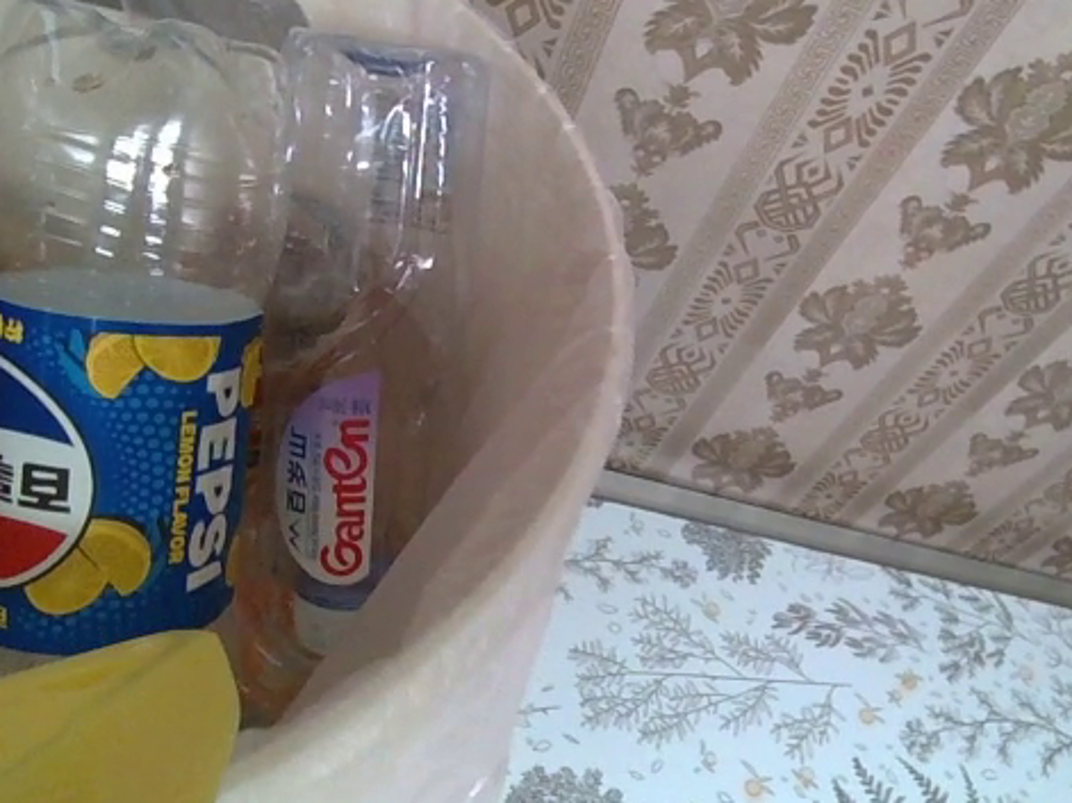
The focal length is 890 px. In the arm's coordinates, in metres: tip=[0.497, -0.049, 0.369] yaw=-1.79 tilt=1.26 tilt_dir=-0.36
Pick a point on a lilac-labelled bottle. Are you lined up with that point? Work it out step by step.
Lilac-labelled bottle: at (342, 458)
Going straight down, the gripper lands: below the picture
Gap right in the picture ≈ -0.041 m
Gap up in the picture ≈ 0.102 m
Picture right, in the arm's axes = (cos(yaw), sin(yaw)) = (cos(-1.79), sin(-1.79)) = (-0.217, -0.976)
Picture up, in the arm's axes = (-sin(yaw), cos(yaw)) = (0.976, -0.217)
Move = gap right · picture right + gap up · picture up = -0.041 · (-0.217, -0.976) + 0.102 · (0.976, -0.217) = (0.108, 0.018) m
New position = tip + move = (0.497, -0.049) + (0.108, 0.018) = (0.605, -0.031) m
Length of the move = √(0.108² + 0.018²) = 0.109 m
Lined up (within 0.02 m)? 0.109 ≥ 0.02, so no
